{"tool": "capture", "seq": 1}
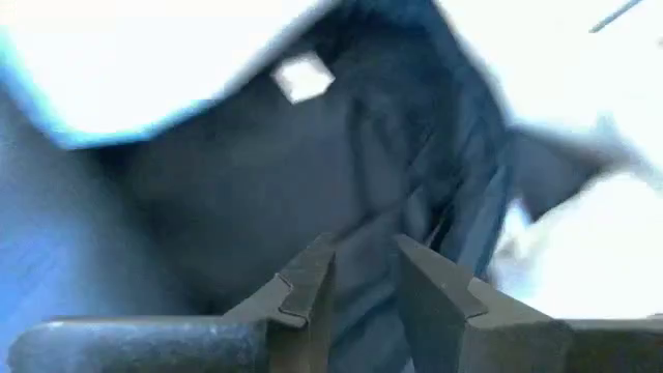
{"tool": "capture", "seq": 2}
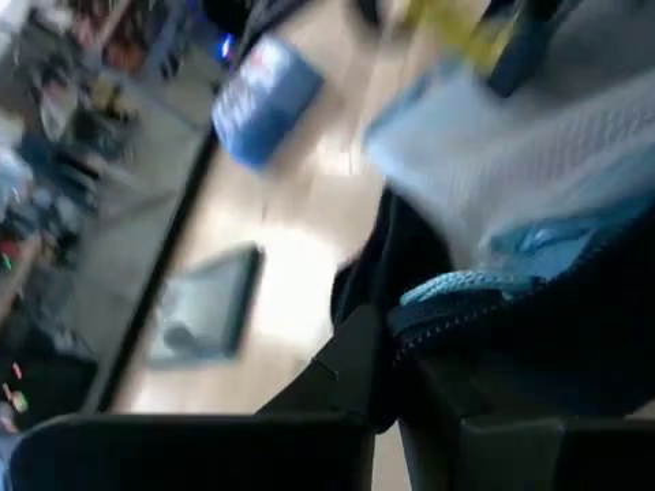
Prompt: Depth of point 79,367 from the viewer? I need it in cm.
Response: Approximately 293.8 cm.

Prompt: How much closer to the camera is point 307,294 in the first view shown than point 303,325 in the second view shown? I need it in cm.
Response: 28.8 cm.

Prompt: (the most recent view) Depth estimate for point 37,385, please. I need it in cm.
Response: Approximately 280.4 cm.

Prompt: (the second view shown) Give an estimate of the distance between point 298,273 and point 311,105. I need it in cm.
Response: Approximately 23.0 cm.

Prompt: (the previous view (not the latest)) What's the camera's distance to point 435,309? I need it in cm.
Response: Approximately 7.2 cm.

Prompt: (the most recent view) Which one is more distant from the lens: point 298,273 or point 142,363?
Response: Point 142,363.

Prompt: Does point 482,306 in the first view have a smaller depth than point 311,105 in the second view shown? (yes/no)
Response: Yes.

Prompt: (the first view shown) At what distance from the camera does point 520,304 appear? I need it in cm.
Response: Approximately 6.2 cm.

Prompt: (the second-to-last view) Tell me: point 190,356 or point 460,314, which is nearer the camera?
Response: Point 190,356.

